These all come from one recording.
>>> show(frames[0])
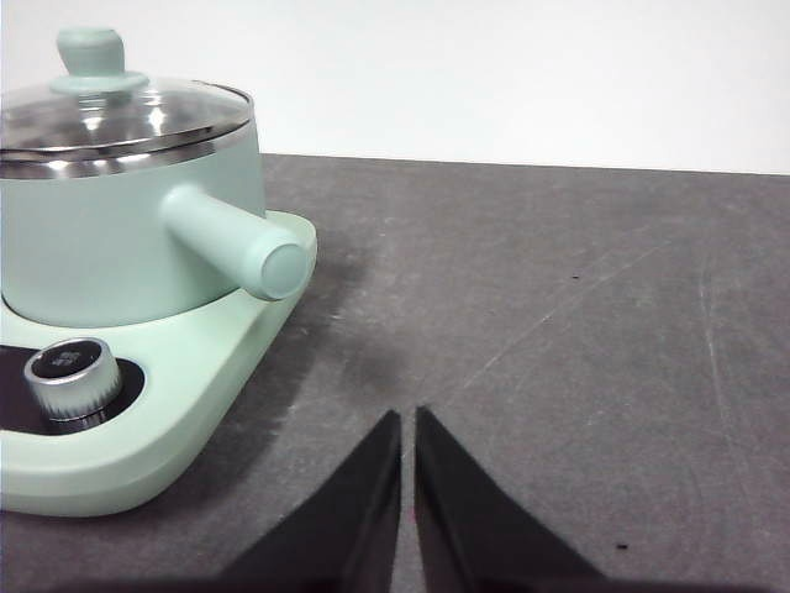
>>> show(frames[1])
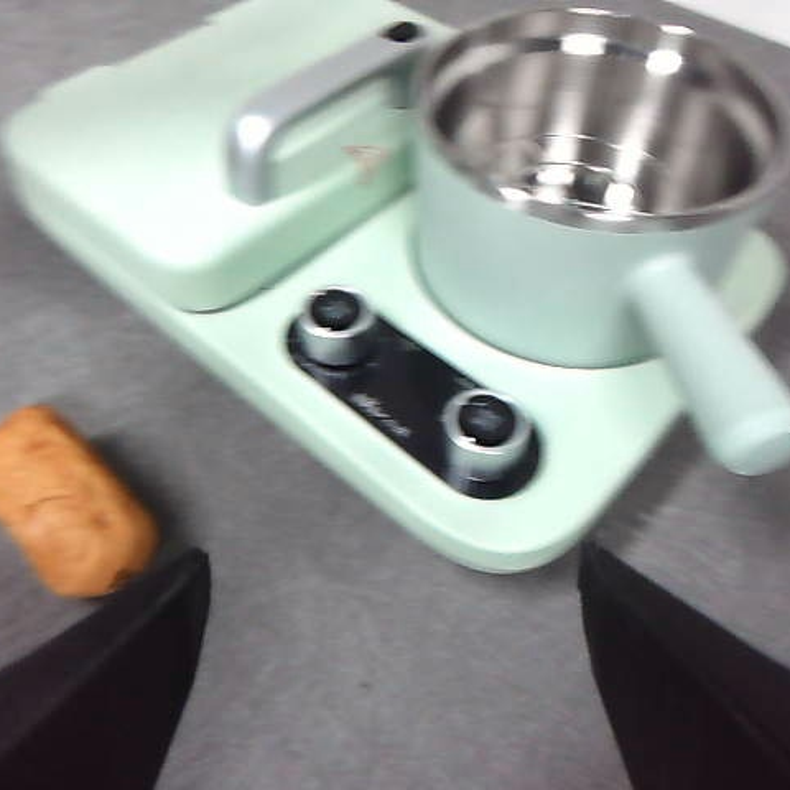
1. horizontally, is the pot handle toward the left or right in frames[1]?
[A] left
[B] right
B
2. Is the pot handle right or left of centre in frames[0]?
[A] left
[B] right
A
